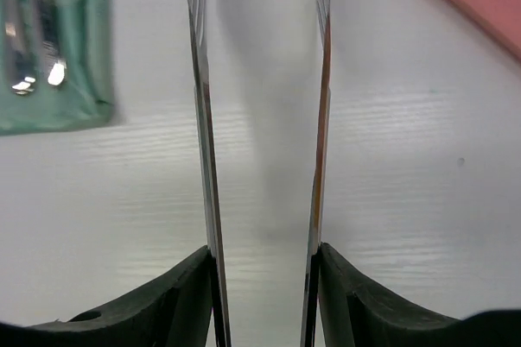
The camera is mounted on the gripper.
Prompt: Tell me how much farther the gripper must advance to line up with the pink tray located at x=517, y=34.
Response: 11 centimetres

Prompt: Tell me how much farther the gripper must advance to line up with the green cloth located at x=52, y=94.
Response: 11 centimetres

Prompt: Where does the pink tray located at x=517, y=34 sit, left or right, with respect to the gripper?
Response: right

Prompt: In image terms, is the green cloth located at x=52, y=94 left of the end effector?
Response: yes

